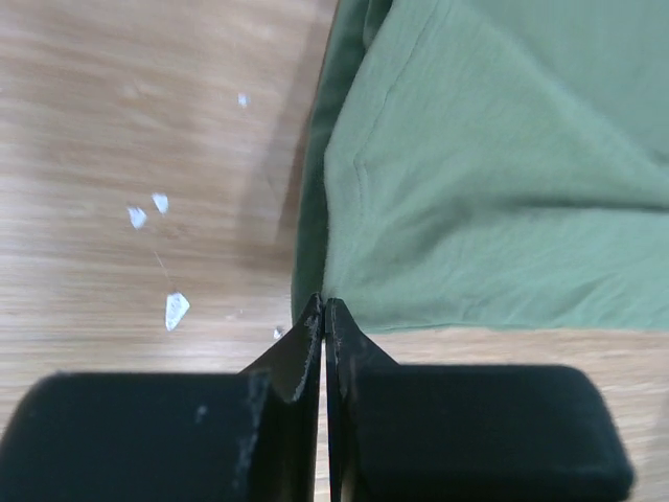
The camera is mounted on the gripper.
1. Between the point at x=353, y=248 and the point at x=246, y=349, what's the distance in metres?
0.068 m.
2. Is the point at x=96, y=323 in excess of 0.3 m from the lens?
No.
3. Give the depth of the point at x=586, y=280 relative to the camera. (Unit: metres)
0.250 m.
